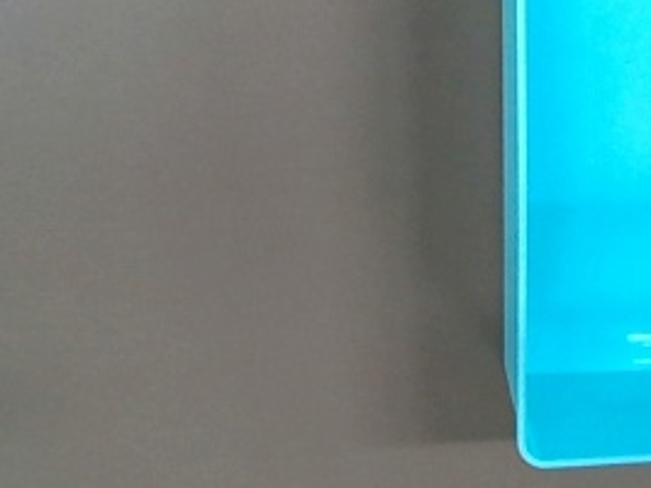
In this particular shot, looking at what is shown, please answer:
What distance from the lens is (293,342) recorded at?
0.581 meters

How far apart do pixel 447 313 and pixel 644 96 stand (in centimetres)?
17.3

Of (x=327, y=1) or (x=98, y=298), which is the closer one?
(x=327, y=1)

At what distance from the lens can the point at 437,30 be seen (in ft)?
1.751

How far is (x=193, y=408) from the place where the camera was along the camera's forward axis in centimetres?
59.3

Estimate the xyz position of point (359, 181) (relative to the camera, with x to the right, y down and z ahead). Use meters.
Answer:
(0.020, -0.037, 0.556)

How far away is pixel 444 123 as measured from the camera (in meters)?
0.547

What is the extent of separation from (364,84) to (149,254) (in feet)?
0.536

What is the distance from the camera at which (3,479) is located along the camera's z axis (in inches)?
23.91

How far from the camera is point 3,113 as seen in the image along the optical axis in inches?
21.68

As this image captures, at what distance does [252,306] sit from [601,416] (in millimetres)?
212

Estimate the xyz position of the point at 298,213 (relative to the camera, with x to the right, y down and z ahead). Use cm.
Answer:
(-1.6, -1.8, 56.2)

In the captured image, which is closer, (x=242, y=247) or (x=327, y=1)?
(x=327, y=1)

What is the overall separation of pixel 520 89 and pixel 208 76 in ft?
0.640

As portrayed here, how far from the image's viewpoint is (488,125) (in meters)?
0.547

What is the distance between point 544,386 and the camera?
56.8 centimetres

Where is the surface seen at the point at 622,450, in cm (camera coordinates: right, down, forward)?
(15.5, 10.7, 49.0)

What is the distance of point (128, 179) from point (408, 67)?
0.580ft

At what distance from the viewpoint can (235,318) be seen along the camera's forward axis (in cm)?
57.8

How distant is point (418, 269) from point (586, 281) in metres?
0.102

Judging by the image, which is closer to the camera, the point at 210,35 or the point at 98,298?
the point at 210,35
